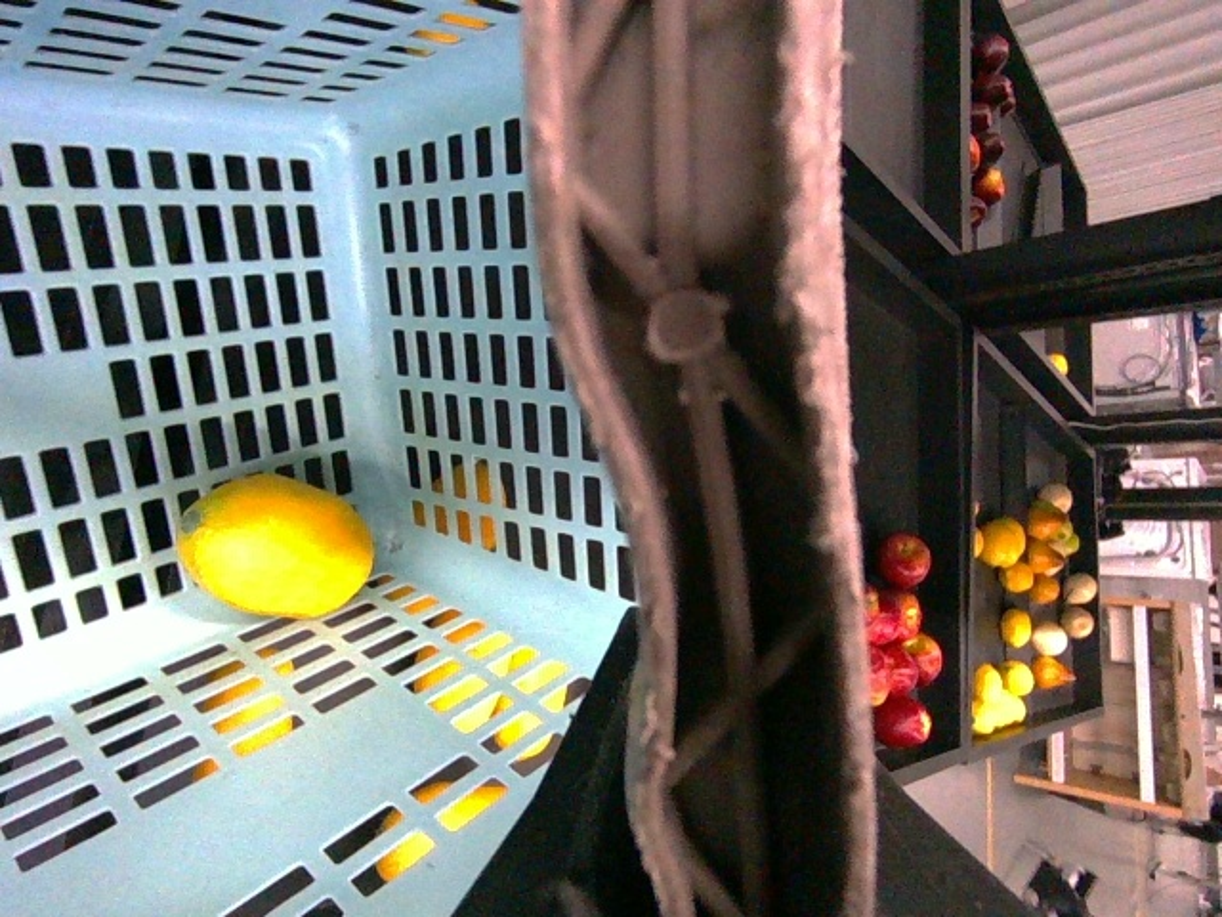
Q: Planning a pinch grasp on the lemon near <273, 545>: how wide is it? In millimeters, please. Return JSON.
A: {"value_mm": 72}
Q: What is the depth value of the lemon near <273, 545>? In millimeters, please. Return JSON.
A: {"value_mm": 286}
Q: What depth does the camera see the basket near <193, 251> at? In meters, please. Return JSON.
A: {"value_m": 0.284}
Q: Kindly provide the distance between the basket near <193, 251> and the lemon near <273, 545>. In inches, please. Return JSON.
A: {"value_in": 4.5}
